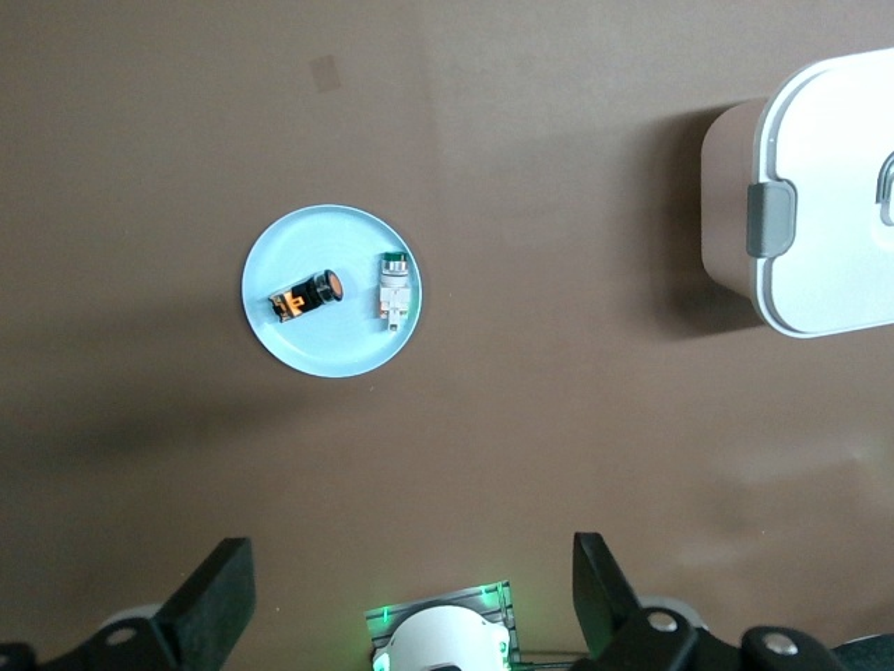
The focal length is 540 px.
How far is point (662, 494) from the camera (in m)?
0.717
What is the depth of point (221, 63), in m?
0.504
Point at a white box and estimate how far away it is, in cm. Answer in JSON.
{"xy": [824, 210], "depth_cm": 46.6}
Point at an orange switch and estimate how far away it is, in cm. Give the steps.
Pixel: (305, 297)
Edge pixels: (274, 311), (339, 282)
Span in the image = √((339 − 274)² + (311 − 282)²) = 71 px
Actual span ≈ 7.2 cm
Distance from the camera = focal length × actual span ÷ span in the image = 540 × 7.2 ÷ 71 = 54.8 cm
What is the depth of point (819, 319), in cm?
49.6
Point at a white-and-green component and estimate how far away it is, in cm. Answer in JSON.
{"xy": [394, 290], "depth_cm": 55.7}
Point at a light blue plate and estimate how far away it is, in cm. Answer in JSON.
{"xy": [328, 351], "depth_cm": 59.8}
